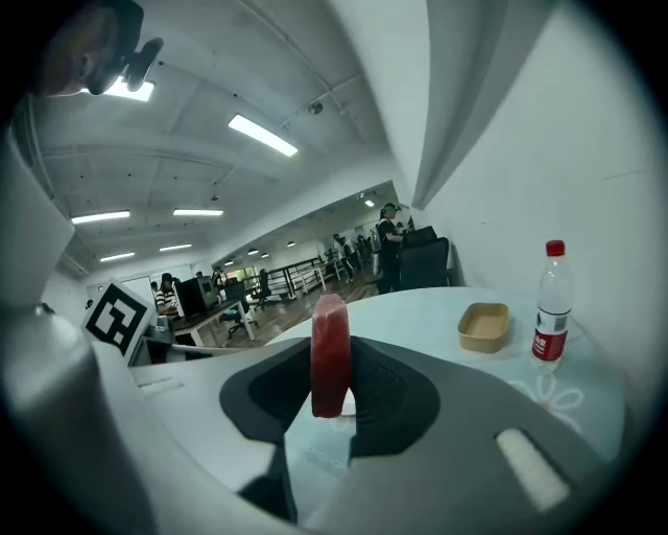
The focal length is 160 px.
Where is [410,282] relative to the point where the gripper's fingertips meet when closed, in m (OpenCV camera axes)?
(0.766, 0.135, 1.379)

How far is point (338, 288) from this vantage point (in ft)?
13.71

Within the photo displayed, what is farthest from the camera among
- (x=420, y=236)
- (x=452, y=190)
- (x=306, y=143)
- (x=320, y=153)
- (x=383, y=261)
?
(x=320, y=153)

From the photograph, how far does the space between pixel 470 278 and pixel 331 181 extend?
10.625ft

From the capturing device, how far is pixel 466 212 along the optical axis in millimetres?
809

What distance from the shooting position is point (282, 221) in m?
4.11

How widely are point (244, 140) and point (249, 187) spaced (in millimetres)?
1909

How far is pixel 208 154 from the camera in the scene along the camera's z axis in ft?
6.86

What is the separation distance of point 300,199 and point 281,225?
2.984ft

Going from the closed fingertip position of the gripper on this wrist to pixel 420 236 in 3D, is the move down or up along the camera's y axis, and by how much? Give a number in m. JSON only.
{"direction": "up", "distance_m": 0.319}

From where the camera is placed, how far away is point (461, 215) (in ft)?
2.94

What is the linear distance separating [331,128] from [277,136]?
1.12 meters

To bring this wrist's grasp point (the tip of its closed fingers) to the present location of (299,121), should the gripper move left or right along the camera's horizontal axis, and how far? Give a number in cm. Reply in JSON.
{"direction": "left", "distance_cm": 56.6}

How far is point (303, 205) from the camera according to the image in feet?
12.29

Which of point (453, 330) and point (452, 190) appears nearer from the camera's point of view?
point (453, 330)

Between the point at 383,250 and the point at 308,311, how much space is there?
6.166 ft

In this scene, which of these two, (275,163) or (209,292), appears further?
(275,163)

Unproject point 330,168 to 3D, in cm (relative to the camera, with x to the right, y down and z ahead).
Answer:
(-9.7, -214.1, 325.6)

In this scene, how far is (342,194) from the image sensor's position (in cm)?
327.3

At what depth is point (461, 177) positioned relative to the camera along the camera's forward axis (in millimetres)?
694

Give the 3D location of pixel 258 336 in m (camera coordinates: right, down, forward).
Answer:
(-1.311, 1.258, 2.429)

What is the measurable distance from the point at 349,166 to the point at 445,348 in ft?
11.77

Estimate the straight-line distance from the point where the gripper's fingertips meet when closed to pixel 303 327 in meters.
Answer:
0.66

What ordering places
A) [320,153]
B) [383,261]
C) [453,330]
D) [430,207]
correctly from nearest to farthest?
[453,330] → [430,207] → [383,261] → [320,153]

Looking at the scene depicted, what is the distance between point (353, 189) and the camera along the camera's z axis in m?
3.15

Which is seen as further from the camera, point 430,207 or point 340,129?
point 340,129

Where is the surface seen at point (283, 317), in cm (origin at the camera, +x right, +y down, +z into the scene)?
(-106.9, 111.3, 312.7)
